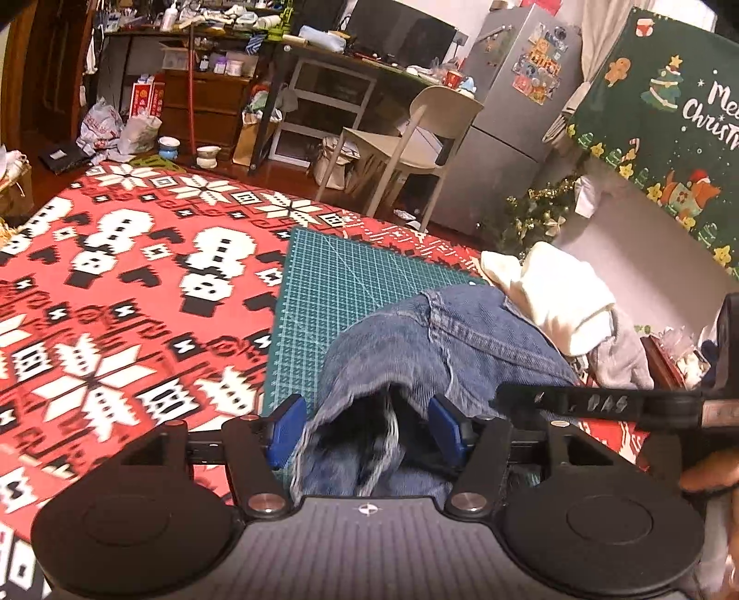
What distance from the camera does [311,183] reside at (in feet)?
5.520

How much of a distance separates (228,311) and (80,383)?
0.144 metres

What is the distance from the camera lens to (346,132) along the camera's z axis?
1.170m

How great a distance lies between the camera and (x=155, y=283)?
269mm

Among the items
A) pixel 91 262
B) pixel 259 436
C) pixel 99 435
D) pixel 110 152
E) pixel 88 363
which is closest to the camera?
pixel 259 436

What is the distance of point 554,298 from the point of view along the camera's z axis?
407 mm

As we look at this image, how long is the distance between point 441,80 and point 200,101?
3.985 feet

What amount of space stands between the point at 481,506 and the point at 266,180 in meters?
1.757

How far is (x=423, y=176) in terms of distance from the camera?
1.673 m

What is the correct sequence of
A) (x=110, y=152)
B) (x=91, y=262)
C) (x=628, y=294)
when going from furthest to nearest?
(x=110, y=152)
(x=628, y=294)
(x=91, y=262)

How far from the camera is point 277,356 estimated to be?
26.7 centimetres

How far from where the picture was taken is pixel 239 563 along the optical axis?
0.042m

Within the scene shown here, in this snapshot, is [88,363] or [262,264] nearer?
[88,363]

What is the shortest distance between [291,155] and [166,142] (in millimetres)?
730

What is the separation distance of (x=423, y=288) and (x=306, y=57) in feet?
5.586

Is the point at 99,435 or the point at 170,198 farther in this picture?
the point at 170,198

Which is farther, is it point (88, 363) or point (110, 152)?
point (110, 152)

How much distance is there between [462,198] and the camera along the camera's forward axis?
1.716 meters

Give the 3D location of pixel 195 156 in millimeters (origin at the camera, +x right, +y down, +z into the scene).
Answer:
(-878, -838, 1431)

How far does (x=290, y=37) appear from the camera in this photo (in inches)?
42.63

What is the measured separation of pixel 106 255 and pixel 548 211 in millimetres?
1693

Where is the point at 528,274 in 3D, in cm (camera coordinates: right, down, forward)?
(22.4, -6.7, 44.5)

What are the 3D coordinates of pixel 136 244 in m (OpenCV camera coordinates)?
(-0.240, -0.080, 0.291)
